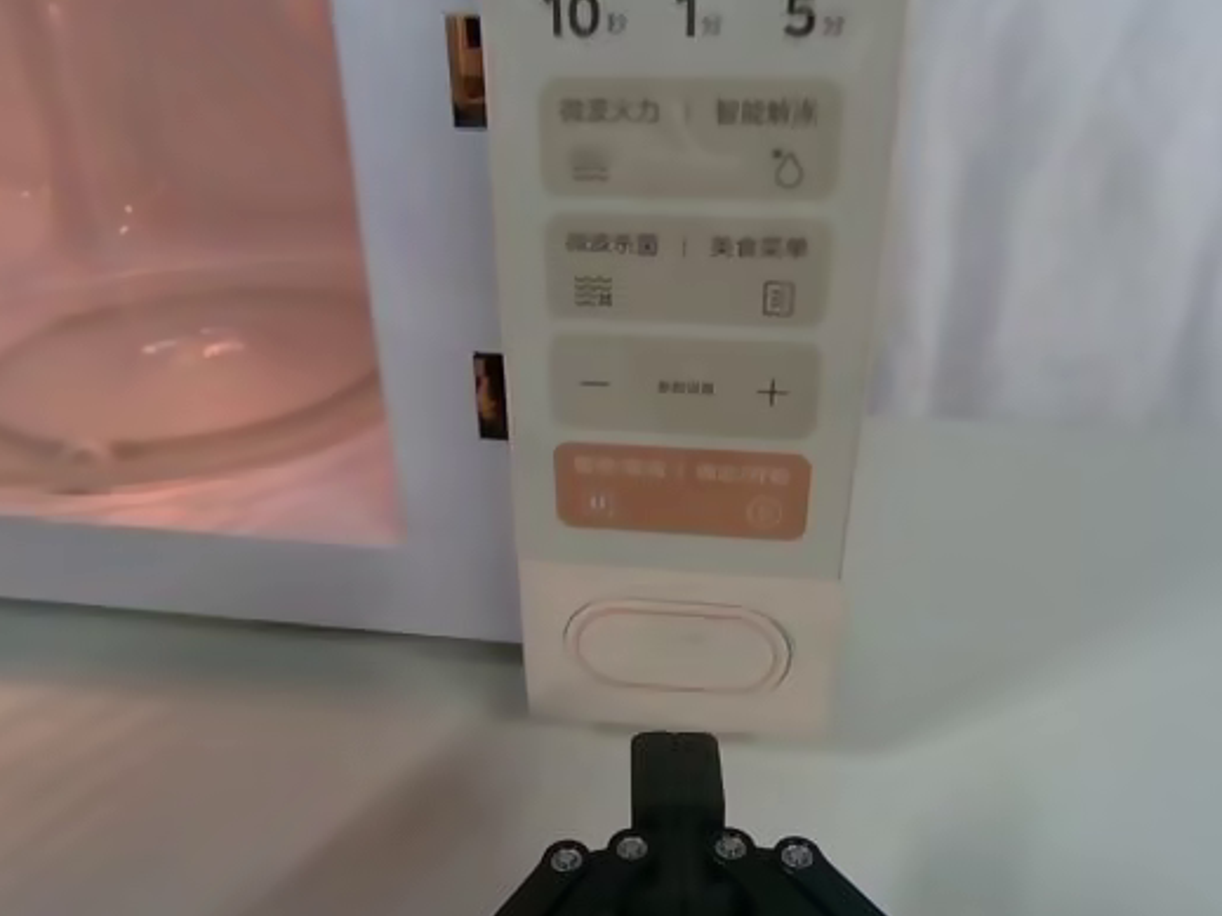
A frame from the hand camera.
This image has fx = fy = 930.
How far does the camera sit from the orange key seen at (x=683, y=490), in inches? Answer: 8.5 in.
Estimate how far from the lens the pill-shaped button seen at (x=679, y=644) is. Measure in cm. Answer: 23.7 cm.
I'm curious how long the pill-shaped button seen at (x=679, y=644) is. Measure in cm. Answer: 5.7 cm.
